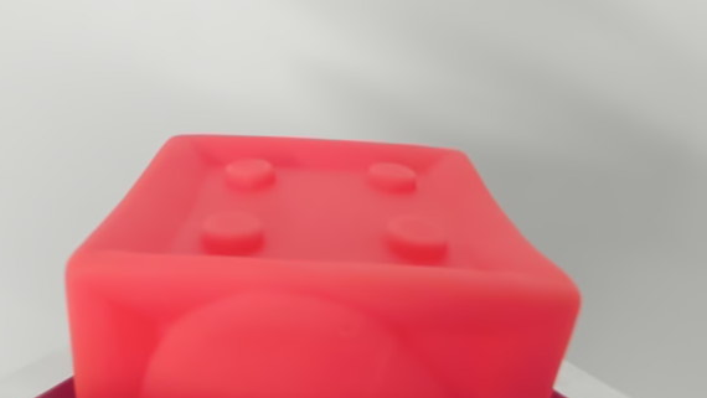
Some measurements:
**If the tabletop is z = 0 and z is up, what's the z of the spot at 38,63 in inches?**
0.0

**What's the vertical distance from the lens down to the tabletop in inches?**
9.2

